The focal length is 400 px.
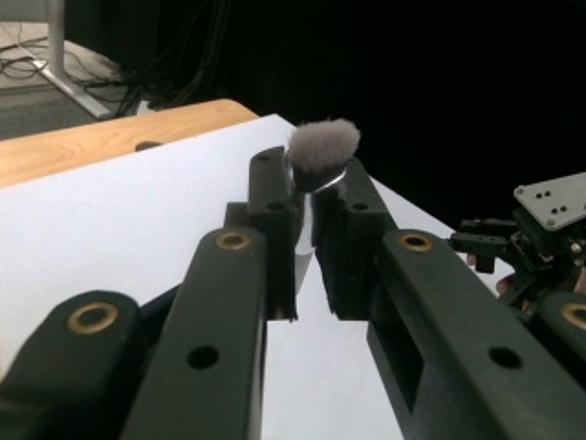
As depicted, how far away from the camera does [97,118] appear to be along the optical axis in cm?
170.1

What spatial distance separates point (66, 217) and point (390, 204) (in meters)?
0.432

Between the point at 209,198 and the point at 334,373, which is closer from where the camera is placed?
the point at 334,373

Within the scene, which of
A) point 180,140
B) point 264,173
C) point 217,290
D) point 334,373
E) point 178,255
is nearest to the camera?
point 217,290

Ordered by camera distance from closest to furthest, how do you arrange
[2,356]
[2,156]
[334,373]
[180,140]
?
1. [2,356]
2. [334,373]
3. [2,156]
4. [180,140]

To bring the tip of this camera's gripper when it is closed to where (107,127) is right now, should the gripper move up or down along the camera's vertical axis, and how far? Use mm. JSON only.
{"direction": "up", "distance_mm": 120}

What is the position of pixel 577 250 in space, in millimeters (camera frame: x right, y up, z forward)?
(229, -24, 326)

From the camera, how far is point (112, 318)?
60 millimetres

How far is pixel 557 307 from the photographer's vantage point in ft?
0.210

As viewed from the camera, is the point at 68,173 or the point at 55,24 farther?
the point at 55,24

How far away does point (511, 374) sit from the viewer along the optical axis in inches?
1.98

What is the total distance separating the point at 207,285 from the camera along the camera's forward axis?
66 mm

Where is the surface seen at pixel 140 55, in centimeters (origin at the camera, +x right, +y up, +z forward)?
(-74.0, 79.3, 188.6)

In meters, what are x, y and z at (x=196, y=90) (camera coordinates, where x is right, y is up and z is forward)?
(-0.403, 0.540, 1.646)

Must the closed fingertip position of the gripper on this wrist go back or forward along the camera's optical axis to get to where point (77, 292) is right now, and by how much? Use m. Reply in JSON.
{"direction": "forward", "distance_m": 0.193}

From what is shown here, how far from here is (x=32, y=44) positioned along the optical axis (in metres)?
1.997

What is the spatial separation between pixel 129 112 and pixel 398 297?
199.9cm

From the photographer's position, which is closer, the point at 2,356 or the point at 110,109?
the point at 2,356

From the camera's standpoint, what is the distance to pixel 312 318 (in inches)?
14.55

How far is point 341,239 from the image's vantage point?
0.088 m

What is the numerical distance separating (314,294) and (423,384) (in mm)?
336

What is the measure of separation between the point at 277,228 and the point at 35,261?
0.989ft

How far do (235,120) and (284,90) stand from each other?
855 millimetres

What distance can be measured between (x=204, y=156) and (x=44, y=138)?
0.189 m

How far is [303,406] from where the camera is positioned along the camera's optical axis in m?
0.299

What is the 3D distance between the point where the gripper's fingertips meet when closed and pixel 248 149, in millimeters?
480

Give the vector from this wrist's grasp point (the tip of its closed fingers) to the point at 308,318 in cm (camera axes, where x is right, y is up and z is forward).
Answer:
(1.3, -9.5, 26.0)
